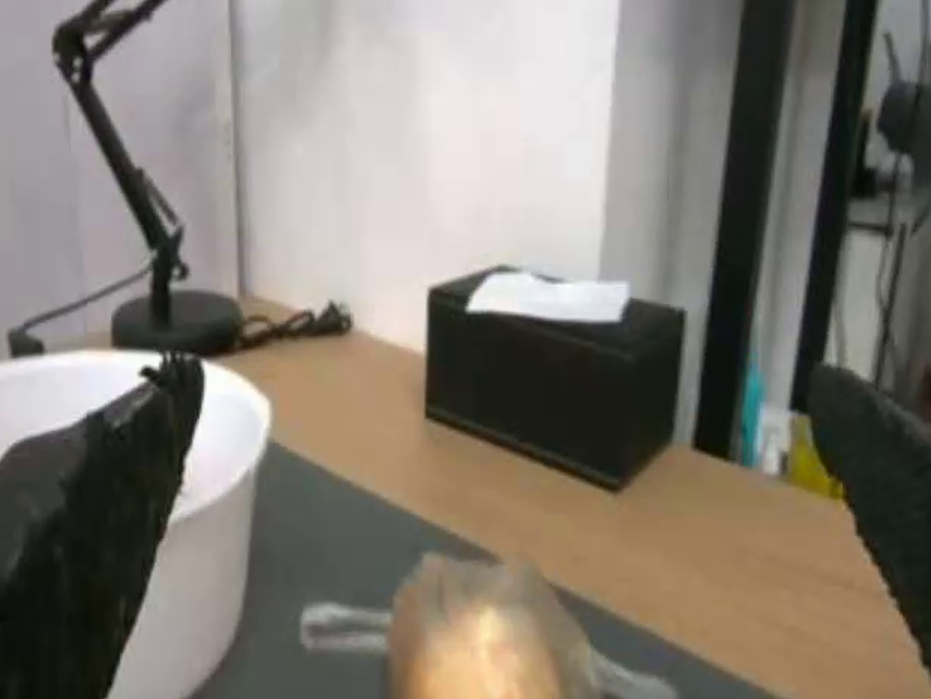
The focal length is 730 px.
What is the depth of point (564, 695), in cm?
34.6
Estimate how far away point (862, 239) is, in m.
1.558
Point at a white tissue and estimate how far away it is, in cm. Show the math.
Pixel: (508, 294)
Edge pixels: (475, 290), (626, 305)
Apparent span = √((626 − 475)² + (305 − 290)²) = 152 px
True span ≈ 13.0 cm
Distance = focal length × true span / apparent span = 730 × 13.0 / 152 = 62.4 cm
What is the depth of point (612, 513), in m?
0.560
